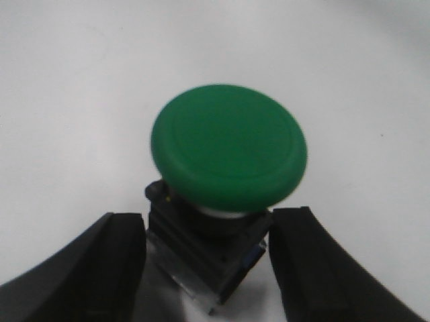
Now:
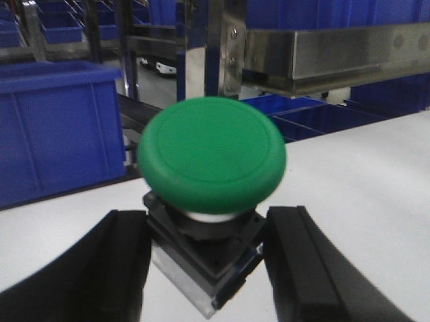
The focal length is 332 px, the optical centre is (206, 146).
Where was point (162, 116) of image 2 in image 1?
moved
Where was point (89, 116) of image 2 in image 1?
out of view
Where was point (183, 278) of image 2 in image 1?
moved
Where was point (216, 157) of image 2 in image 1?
moved
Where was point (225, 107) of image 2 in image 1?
moved
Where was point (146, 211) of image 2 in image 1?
on the gripper
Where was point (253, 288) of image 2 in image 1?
[363, 113]
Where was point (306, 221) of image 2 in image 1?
on the gripper
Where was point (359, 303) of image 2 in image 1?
on the gripper
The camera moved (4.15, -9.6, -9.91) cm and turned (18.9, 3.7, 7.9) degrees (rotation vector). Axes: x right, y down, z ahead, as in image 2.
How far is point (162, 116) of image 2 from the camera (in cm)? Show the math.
Match in image 1: it moved, so can't triangulate
Estimated depth ≈ 9.8 cm
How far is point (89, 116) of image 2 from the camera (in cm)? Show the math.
Match in image 1: out of view, so can't triangulate
Estimated depth ≈ 49.3 cm
